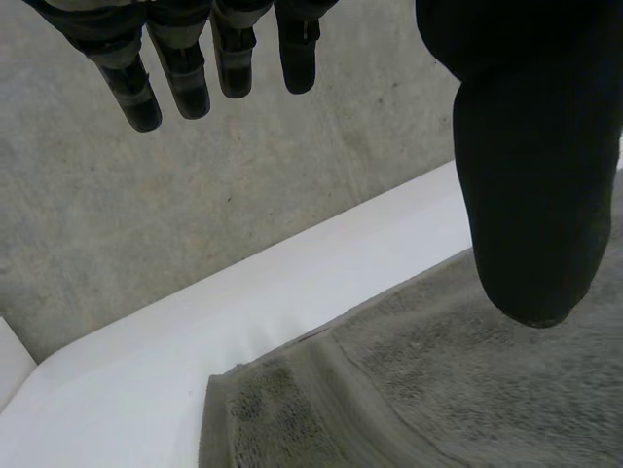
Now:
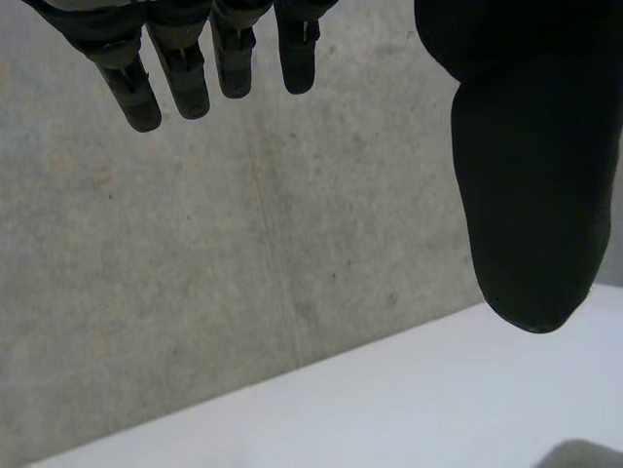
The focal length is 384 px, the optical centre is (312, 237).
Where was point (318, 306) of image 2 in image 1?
[369, 136]
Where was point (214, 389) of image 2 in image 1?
[276, 234]
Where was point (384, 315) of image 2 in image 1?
[439, 141]
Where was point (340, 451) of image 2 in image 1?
[432, 236]
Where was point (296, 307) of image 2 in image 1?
[346, 140]
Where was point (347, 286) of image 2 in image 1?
[396, 111]
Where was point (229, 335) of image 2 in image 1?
[281, 176]
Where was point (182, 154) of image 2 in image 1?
out of view
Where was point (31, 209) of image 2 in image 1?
[41, 52]
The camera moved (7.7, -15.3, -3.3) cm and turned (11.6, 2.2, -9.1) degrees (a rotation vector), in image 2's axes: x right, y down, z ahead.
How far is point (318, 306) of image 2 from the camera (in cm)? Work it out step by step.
Same point in image 1: (369, 136)
Lens distortion: small
Corrected for the turn = (369, 136) rotated by (-11.6, -2.2, 9.1) degrees = (361, 225)
Parallax in y = 225 - 306 = -81 px
Pixels from centre = 225 - 237 = -12 px
Depth = (focal length * move down - pixels from centre * move ahead) / parallax = (384 * (-15.3) - (-12) * (-3.3)) / (-81) = (-5875.2 - 39.6) / (-81) = -5914.8 / (-81) = 73.0 cm
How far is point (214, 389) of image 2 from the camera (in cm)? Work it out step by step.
Same point in image 1: (276, 234)
Lens distortion: small
Corrected for the turn = (276, 234) rotated by (-11.6, -2.2, 9.1) degrees = (255, 305)
Parallax in y = 305 - 389 = -84 px
Pixels from centre = 305 - 237 = 68 px
Depth = (focal length * move down - pixels from centre * move ahead) / parallax = (384 * (-15.3) - 68 * (-3.3)) / (-84) = (-5875.2 - (-224.4)) / (-84) = -5650.8 / (-84) = 67.3 cm
